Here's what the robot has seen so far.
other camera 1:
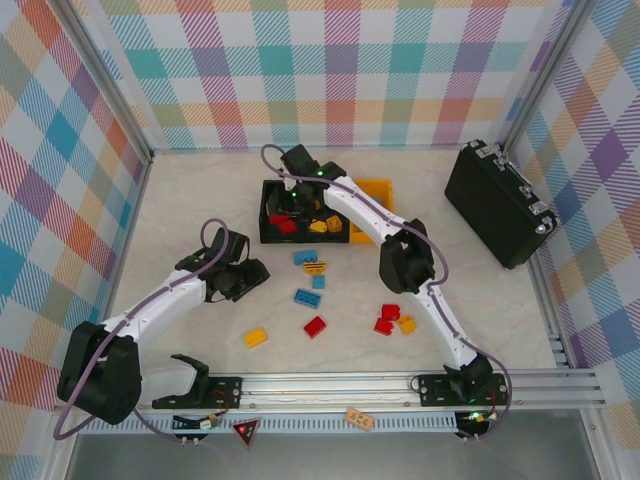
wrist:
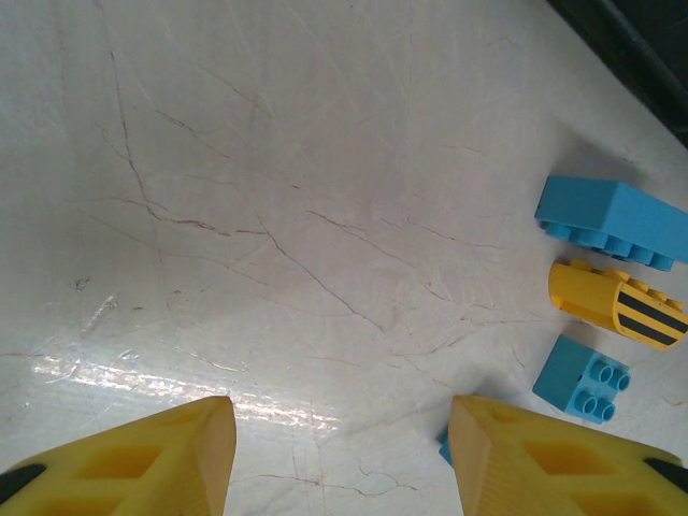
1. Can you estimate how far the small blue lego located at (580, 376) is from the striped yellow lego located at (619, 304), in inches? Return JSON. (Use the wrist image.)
{"answer_in": 1.7}
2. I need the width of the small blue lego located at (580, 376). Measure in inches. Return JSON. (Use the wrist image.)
{"answer_in": 1.4}
